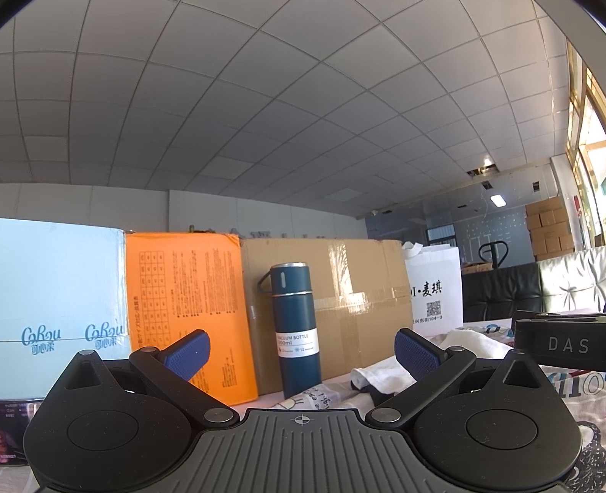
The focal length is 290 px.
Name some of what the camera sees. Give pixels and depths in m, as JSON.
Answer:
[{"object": "dark blue cylindrical vacuum bottle", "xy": [295, 328], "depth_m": 0.422}, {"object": "taped brown cardboard box", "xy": [364, 301], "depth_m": 0.594}, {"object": "white paper bag", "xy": [434, 293], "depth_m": 0.749}, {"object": "orange printed carton", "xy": [188, 296], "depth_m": 0.411}]

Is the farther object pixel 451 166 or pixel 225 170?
pixel 451 166

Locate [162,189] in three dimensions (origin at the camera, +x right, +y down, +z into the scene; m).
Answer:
(-2.102, -0.878, 3.877)

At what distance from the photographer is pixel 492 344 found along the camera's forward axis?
35.0 centimetres

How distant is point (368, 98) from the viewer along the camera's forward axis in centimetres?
247.2

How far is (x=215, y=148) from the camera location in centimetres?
309.0

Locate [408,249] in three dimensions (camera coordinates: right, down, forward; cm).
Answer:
(28.0, 0.7, 72.5)

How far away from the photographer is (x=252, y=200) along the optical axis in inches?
190.90

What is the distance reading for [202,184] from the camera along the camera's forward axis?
13.028 feet

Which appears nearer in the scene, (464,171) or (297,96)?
(297,96)

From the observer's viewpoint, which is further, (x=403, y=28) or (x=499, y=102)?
(x=499, y=102)

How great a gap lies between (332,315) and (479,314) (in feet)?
4.71

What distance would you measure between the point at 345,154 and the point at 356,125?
68.8 cm

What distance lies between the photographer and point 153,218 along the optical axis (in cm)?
372.3

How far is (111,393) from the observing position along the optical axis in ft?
0.19

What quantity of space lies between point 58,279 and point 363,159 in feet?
12.93

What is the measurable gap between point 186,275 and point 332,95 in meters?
2.53

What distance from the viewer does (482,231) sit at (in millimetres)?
5446
